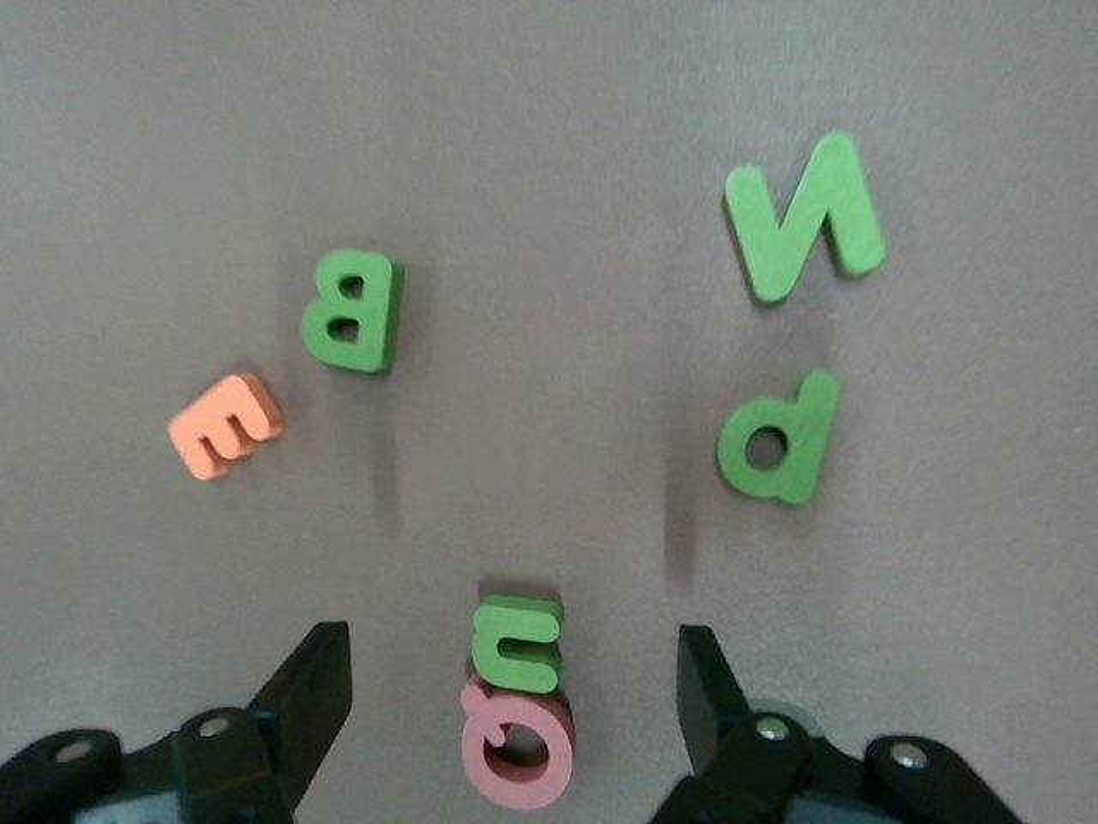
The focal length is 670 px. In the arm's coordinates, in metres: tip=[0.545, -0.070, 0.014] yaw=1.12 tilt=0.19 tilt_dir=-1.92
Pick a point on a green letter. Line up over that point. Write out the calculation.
Green letter: at (515, 639)
Where the gripper would land: (527, 643)
Error right in the image ~ -0.005 m
Error up in the image ~ -0.003 m
Image right, in the arm's axes = (cos(yaw), sin(yaw)) = (cos(1.12), sin(1.12)) = (0.436, 0.900)
Image up, in the arm's axes = (-sin(yaw), cos(yaw)) = (-0.900, 0.436)
Move = error right * image right + error up * image up = -0.005 * (0.436, 0.900) + (-0.003) * (-0.900, 0.436) = (0.001, -0.006) m
Goal = tip + move = (0.545, -0.070) + (0.001, -0.006) = (0.546, -0.076) m
Distance to move = sqrt(0.001**2 + (-0.006)**2) = 0.006 m
Lined up to begin with (within 0.02 m)? 0.006 < 0.02, so yes
